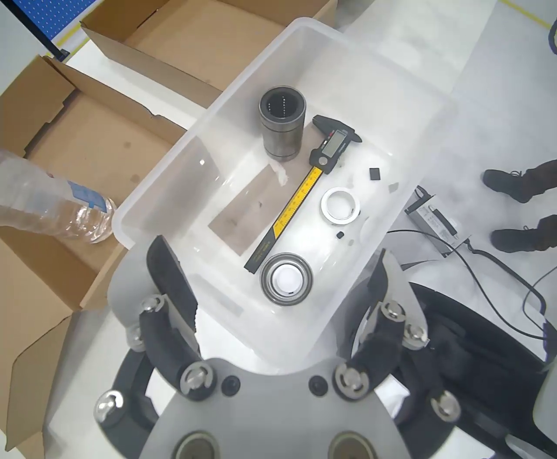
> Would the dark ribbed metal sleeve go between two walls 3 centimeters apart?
Nope.
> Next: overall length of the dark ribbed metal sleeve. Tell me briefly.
Somewhere around 8.5 centimeters.
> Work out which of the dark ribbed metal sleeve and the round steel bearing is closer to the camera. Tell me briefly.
the dark ribbed metal sleeve
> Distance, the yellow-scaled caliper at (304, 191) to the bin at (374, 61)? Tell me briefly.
Around 15.2 centimeters, point to point.
